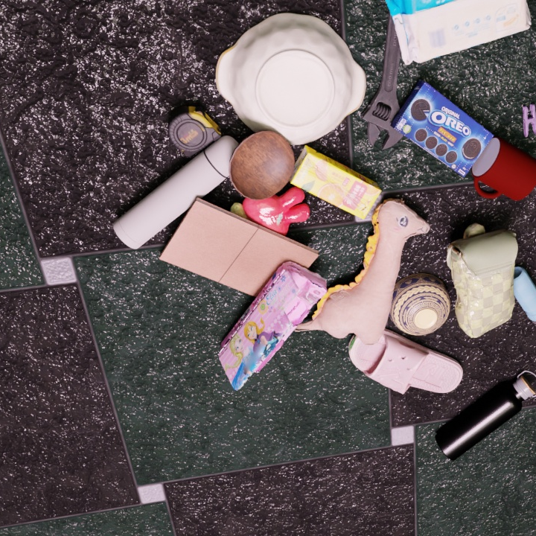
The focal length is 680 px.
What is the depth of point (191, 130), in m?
0.969
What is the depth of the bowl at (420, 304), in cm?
118.8
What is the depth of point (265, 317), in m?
1.072
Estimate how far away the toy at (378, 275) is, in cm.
113.5
